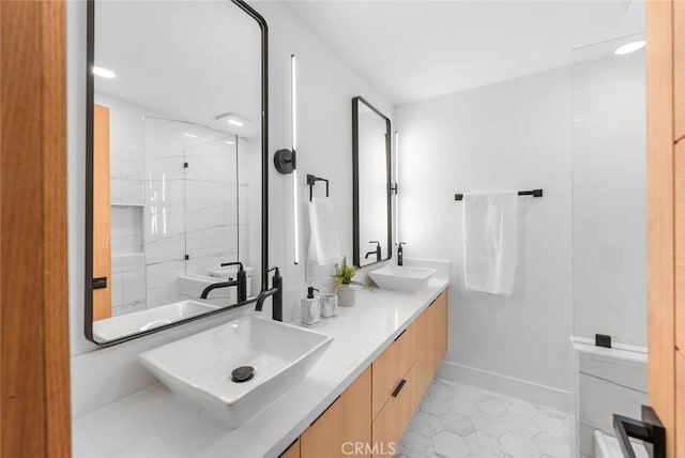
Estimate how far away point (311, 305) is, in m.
1.469
